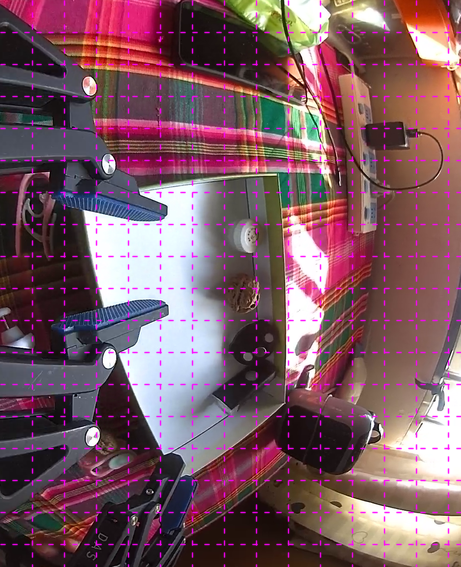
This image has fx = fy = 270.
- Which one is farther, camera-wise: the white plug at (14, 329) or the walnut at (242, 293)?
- The walnut.
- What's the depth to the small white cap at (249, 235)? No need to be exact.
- 21cm.
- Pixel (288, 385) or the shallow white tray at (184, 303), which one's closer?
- The shallow white tray at (184, 303).
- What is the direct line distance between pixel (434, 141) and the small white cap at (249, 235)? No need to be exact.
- 45cm.
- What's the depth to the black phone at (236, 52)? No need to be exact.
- 17cm.
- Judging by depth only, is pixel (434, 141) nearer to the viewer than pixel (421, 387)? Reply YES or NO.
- YES.
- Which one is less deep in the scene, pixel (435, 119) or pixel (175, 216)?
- Pixel (175, 216).
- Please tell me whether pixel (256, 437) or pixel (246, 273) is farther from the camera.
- Pixel (256, 437).
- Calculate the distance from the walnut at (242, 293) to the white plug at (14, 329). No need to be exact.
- 16cm.
